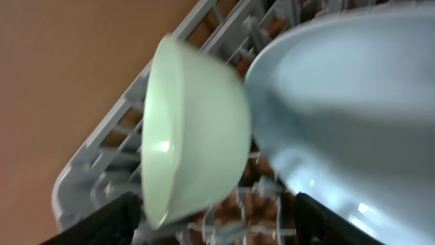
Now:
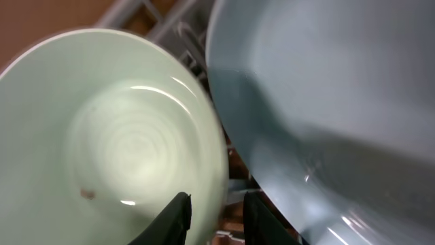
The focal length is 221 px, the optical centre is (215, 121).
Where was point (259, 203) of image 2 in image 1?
on the gripper
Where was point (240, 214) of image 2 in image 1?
[270, 213]
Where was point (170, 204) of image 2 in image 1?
on the gripper
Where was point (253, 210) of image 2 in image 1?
on the gripper
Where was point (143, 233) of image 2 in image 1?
on the gripper
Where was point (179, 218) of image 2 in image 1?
on the gripper
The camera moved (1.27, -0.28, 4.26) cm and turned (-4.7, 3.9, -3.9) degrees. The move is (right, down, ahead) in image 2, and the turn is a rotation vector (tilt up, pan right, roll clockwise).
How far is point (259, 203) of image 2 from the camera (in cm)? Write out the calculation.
In image 1: it moves with the camera, so can't triangulate
Depth ≈ 7.8 cm
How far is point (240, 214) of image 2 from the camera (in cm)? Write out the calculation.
In image 1: (270, 213)
Lens distortion: small
Without the rotation = (270, 213) rotated by (4.7, -3.9, 3.9) degrees = (247, 194)
Shift in y = 194 − 214 = -20 px
Pixels from centre = 194 − 121 = 73 px
Depth = (focal length × move down − pixels from centre × move ahead) / shift = (221 × (-0.28) − 73 × 4.26) / (-20) = (-61.88 − 310.98) / (-20) = -372.86 / (-20) = 18.6 cm
